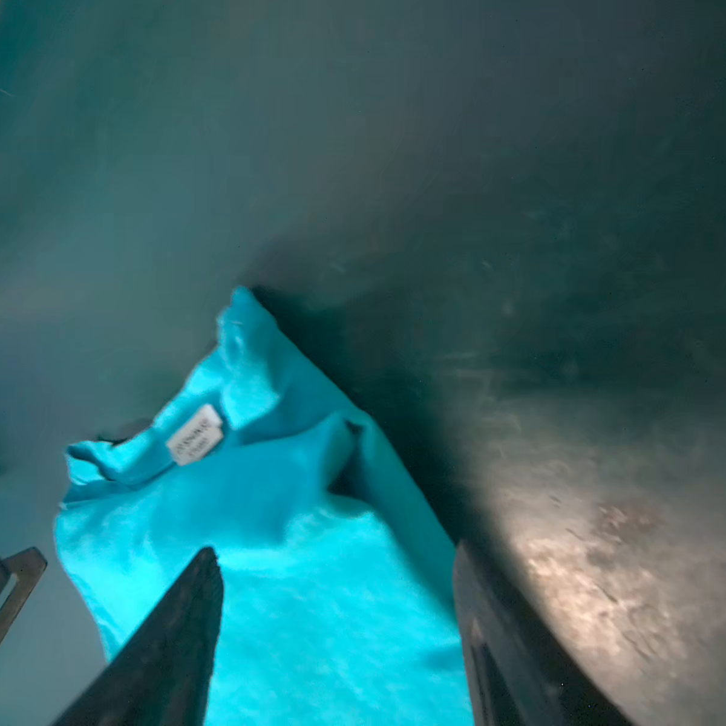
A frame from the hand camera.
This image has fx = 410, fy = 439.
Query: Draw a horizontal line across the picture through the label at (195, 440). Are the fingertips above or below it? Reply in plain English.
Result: In the picture, the fingertips are below the label at (195, 440).
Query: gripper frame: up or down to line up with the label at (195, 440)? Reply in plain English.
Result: In the end effector's frame, the vertical direction toward the label at (195, 440) is down.
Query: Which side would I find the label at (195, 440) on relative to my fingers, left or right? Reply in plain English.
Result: Hmm, left.
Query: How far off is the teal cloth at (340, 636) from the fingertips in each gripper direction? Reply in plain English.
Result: Move the gripper 6mm right, 56mm down and 19mm forward.
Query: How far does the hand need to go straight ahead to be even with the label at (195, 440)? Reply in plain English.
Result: 84mm or so.
